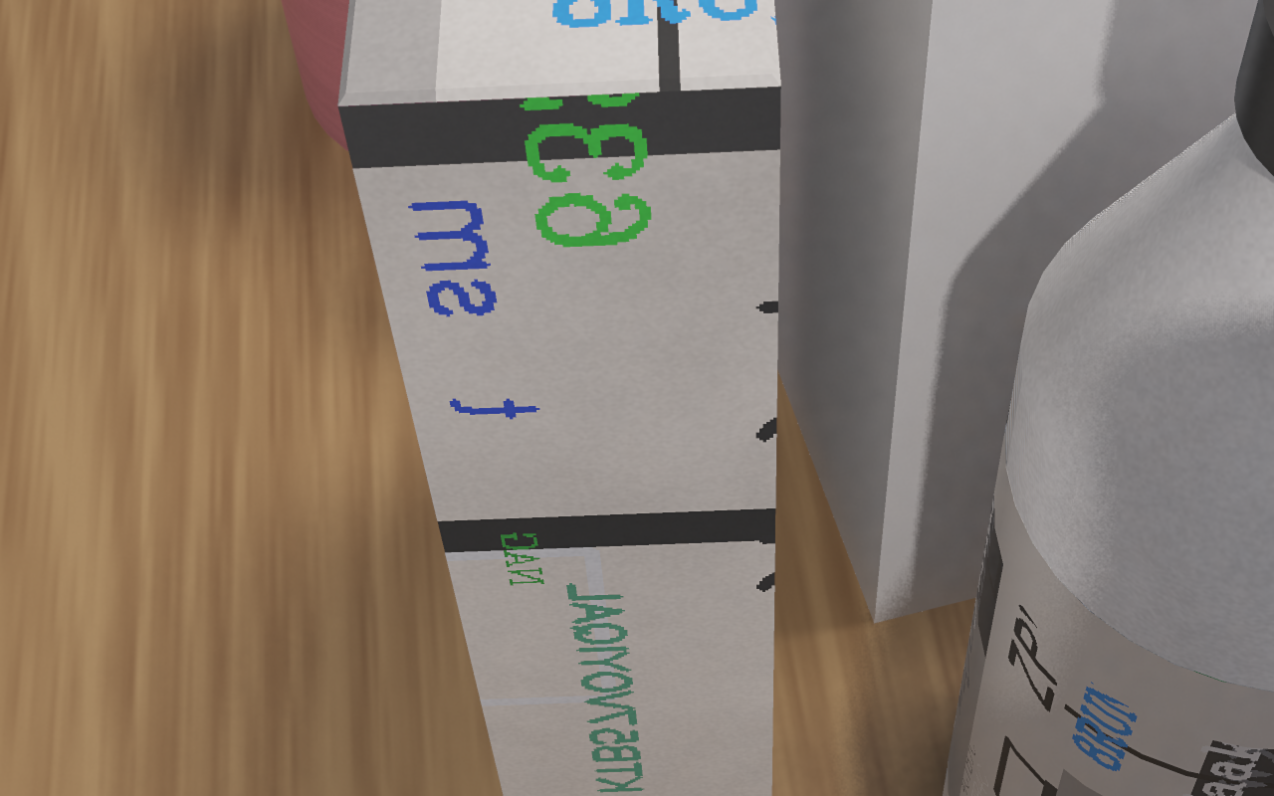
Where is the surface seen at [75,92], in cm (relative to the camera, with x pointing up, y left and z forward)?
(6.7, 12.3, 42.8)

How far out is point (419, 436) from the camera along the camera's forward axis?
21.8 centimetres

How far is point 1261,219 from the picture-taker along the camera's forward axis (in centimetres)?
18.7

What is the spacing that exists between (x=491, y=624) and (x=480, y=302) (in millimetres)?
65

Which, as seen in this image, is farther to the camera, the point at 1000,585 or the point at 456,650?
the point at 456,650

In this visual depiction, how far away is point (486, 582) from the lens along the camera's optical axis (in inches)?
9.55

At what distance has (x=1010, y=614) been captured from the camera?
0.241 meters

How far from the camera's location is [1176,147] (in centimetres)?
25.8

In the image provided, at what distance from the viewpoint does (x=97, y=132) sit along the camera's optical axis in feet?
1.379

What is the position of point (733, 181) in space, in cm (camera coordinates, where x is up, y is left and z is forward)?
(2.0, -0.9, 18.5)

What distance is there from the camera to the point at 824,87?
0.936ft

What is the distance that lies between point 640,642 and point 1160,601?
7.3cm

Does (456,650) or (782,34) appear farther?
(456,650)

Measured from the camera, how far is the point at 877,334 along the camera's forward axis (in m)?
0.289

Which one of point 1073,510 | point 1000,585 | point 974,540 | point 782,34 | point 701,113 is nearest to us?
point 701,113

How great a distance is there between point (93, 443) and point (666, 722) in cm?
14.9

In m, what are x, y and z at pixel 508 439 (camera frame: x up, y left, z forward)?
(-0.005, 0.014, 0.218)

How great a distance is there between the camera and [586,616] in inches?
9.83

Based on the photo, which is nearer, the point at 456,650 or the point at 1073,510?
the point at 1073,510

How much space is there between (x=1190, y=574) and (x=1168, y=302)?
28 millimetres

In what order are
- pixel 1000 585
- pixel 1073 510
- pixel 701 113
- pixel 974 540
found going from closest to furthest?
pixel 701 113 < pixel 1073 510 < pixel 1000 585 < pixel 974 540

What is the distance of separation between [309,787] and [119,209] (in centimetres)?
14.2

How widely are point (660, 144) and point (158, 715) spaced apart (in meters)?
0.192
